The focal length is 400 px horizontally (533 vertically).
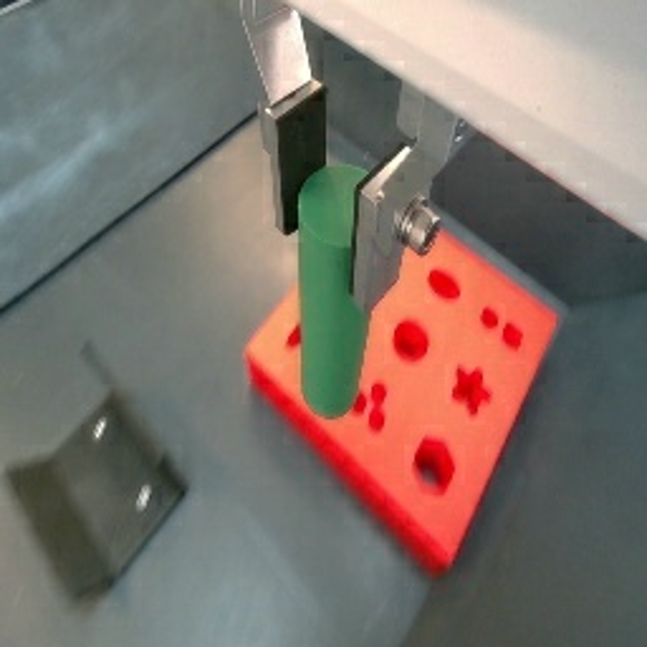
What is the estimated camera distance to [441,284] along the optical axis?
0.444 meters

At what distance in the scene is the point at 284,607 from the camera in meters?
0.338

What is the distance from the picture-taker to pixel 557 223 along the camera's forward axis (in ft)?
1.436

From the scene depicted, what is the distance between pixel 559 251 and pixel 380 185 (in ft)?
1.428

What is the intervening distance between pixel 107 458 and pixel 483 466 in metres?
0.354

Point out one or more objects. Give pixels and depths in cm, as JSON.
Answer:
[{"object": "green peg", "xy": [329, 286], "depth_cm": 14.6}]

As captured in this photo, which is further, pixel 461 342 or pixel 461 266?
pixel 461 266

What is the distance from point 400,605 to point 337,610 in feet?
0.180

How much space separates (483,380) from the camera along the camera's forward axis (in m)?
0.376

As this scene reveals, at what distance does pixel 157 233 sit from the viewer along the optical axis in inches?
20.45

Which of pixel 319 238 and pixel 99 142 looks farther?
pixel 99 142

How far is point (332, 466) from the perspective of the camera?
1.273 ft

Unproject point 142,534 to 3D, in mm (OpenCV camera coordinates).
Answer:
(-158, 144, 356)

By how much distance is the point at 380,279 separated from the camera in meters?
0.129

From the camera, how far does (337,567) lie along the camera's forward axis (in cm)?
35.2

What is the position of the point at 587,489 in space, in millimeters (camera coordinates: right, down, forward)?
(215, 99, 309)

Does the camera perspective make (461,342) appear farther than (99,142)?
No

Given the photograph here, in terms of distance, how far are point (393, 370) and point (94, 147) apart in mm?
437
